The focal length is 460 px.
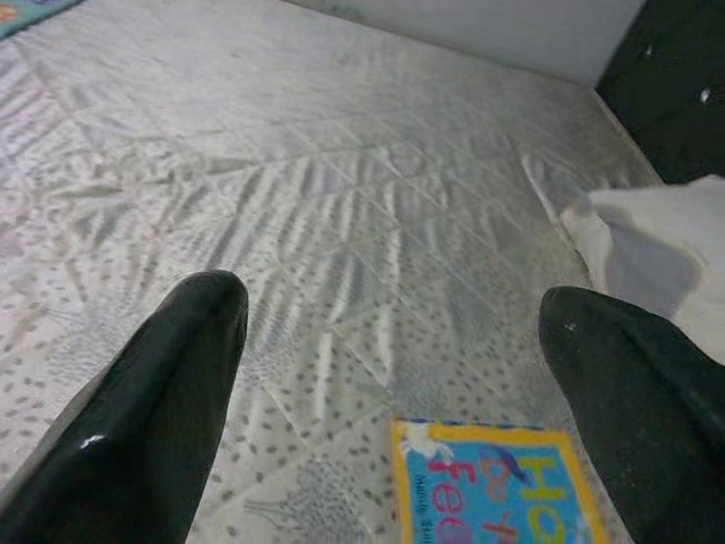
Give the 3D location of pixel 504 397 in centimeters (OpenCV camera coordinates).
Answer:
(14.6, 13.5, 48.8)

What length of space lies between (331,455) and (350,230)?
0.31m

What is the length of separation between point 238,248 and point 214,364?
18.96 inches

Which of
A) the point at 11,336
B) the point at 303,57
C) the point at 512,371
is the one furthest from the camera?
the point at 303,57

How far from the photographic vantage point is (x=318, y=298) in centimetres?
51.8

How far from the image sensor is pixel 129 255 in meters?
0.50

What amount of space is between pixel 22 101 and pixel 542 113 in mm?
1039

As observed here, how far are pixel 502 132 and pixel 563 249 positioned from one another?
37.1cm

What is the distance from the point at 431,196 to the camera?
73.0 centimetres

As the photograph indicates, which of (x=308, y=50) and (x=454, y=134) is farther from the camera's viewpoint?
(x=308, y=50)

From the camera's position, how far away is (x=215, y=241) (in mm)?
542

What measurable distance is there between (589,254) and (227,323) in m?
0.70

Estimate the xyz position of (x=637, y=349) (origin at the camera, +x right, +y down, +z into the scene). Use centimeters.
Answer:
(4.3, 1.3, 7.2)

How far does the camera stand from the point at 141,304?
457mm

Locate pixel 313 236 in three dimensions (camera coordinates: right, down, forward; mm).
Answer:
(-70, -44, 592)

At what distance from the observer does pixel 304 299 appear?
1.679 feet

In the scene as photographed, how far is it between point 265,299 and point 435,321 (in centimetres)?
19.7

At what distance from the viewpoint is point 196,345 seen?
0.236 feet

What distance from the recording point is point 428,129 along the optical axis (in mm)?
899

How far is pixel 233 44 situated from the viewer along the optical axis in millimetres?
959

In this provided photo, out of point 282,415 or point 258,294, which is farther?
point 258,294

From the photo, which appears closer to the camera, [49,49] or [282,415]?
[282,415]

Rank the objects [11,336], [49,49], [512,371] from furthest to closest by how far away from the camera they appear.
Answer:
[49,49] → [512,371] → [11,336]
